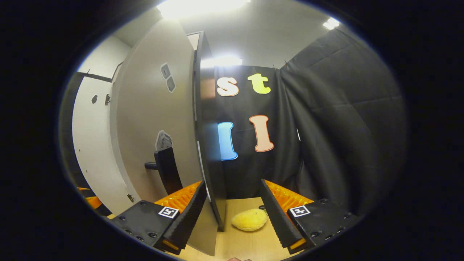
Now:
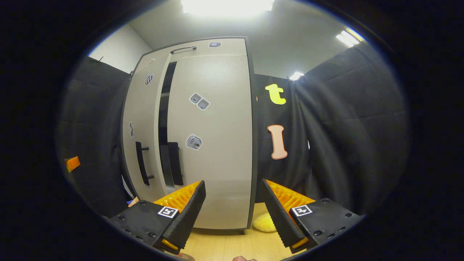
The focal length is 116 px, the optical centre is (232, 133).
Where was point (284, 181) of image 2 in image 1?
[273, 176]
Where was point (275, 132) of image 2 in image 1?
[258, 123]
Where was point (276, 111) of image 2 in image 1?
[259, 101]
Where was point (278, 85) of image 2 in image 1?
[262, 74]
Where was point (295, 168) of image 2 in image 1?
[284, 160]
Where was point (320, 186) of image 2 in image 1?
[314, 179]
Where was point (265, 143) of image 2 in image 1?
[247, 135]
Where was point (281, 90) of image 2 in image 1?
[265, 79]
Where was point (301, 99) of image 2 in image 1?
[287, 86]
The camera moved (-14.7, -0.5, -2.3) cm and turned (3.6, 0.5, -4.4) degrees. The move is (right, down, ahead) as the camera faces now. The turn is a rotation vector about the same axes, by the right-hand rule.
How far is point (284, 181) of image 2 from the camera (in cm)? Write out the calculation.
Same point in image 1: (273, 176)
Lens distortion: too large to triangulate
Depth ≈ 80.7 cm
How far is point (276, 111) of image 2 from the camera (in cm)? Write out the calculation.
Same point in image 1: (259, 101)
Lens distortion: too large to triangulate
Depth ≈ 94.7 cm
